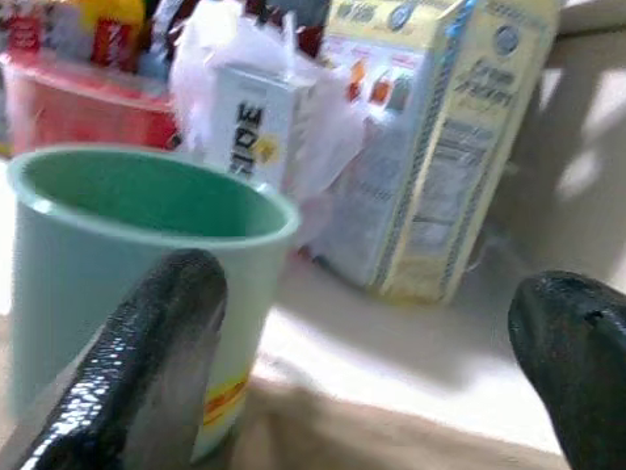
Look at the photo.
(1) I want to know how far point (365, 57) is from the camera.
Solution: Depth: 313 millimetres.
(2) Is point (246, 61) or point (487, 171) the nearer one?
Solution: I'd say point (246, 61).
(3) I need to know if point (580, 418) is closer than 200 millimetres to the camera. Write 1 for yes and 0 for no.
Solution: 1
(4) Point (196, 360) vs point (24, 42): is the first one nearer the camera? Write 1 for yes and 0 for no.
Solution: 1
